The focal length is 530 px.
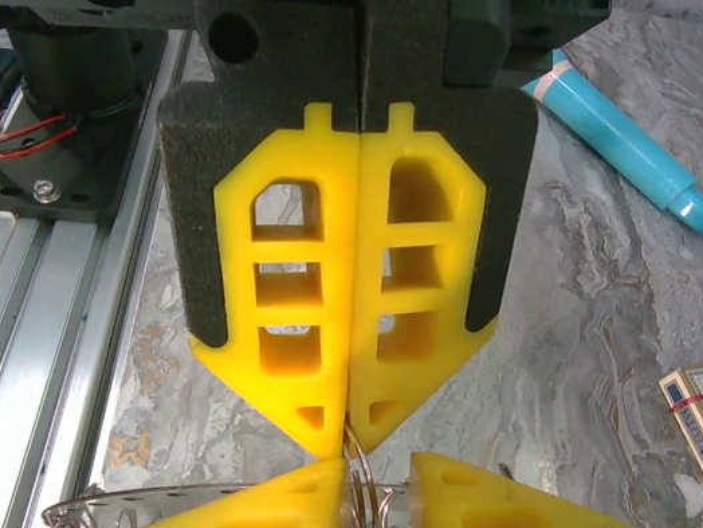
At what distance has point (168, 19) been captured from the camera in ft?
0.267

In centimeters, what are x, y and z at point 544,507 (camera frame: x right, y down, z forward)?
(2.6, 3.3, 6.8)

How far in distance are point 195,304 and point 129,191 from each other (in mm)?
271

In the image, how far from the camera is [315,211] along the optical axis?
7.9 centimetres

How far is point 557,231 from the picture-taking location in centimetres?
36.0

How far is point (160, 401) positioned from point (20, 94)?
0.230 meters

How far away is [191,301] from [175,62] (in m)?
0.367

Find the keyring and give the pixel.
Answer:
[361, 470]

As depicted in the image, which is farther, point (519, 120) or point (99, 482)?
point (99, 482)

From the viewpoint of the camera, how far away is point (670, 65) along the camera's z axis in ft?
1.752

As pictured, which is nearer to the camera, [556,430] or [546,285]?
[556,430]

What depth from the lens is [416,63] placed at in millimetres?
69

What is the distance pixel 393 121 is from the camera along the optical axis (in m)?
0.071

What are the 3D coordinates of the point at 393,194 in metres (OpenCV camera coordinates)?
(0.007, -0.011, 0.082)

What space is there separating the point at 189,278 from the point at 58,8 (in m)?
0.043

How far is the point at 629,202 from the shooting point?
0.392m

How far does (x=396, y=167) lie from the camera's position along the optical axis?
7.6 cm

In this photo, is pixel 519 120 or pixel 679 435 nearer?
pixel 519 120
